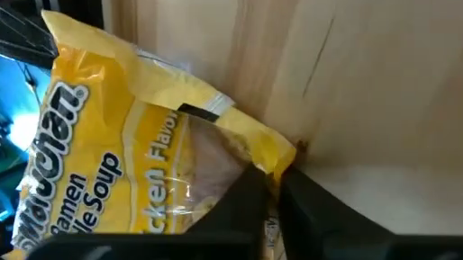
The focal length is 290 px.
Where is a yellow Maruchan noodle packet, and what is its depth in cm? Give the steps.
Position in the image: (111, 151)
Edge pixels: (34, 137), (281, 176)
Size in pixels = sqrt((281 - 34)^2 + (176 - 137)^2) = 250 px
Physical size ≈ 8.6 cm
Distance from the camera = focal length * physical size / size in pixels = 290 * 8.6 / 250 = 10.0 cm
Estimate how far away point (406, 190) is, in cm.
8.5
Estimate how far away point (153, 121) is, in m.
0.100
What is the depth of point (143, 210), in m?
0.105
